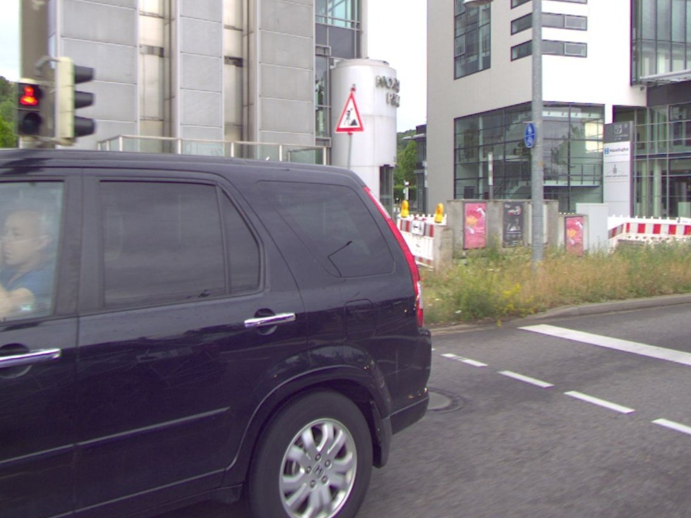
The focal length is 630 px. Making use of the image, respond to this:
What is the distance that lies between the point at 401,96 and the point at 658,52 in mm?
29196

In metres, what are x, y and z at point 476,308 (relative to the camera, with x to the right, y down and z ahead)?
(1.66, 0.60, 8.48)

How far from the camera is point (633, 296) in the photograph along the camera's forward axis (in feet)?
33.5

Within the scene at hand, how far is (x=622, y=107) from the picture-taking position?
154 feet

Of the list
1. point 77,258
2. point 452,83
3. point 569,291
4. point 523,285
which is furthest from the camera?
point 452,83

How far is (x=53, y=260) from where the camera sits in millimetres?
2275

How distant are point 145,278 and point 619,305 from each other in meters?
7.97

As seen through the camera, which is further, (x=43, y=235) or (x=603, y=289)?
(x=603, y=289)

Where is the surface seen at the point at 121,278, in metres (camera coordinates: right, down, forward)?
(-1.35, 0.12, 3.66)

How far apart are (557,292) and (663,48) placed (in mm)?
43225

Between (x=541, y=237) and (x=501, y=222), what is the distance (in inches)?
45.5

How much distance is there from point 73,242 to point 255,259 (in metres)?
0.88

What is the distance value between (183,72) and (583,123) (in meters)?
34.4

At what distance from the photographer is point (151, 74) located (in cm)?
2040

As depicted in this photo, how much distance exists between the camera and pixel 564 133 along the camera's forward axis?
47.2 m

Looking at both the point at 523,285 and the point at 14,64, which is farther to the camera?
the point at 14,64

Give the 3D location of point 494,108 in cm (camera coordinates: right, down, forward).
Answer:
(1058, -1051, 4606)

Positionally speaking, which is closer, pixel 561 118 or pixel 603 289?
pixel 603 289

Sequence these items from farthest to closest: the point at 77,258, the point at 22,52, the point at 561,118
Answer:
the point at 561,118, the point at 22,52, the point at 77,258

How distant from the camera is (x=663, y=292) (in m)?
10.7

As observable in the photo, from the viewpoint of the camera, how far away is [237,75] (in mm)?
22463

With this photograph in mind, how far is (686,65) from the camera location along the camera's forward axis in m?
41.7

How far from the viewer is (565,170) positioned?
4737 centimetres
